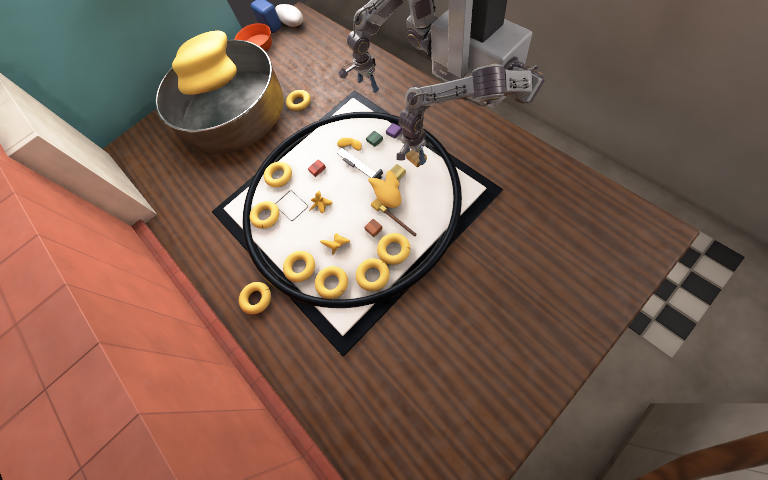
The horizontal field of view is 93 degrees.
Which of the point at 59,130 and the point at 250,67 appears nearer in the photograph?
the point at 59,130

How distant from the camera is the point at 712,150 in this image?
6.056 ft

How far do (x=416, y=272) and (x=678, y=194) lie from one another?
6.125ft

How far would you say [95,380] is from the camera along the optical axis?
766 millimetres

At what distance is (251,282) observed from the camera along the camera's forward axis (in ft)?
4.913

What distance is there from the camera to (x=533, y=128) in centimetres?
253.4

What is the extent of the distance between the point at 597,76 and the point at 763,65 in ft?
2.221

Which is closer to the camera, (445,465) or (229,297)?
(445,465)

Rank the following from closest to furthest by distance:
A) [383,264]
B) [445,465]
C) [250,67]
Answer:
[445,465], [383,264], [250,67]

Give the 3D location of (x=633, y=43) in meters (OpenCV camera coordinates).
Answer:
(1.207, -0.951, 1.756)

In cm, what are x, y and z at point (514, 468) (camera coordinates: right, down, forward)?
(40.0, 70.0, 111.2)

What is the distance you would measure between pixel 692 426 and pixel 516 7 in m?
2.183

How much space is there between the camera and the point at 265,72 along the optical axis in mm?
1976

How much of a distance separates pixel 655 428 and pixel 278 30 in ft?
9.166

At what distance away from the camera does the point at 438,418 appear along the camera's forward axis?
1196 millimetres

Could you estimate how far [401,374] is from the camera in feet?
4.161

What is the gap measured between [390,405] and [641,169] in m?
2.104

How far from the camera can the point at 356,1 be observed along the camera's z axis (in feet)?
11.127

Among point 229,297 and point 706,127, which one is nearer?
point 229,297

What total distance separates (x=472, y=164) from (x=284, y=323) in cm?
102.1

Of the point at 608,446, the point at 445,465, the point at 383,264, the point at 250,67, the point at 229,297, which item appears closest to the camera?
the point at 445,465

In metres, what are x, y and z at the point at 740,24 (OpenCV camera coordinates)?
(1.402, -0.848, 1.427)

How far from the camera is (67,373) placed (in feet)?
2.566
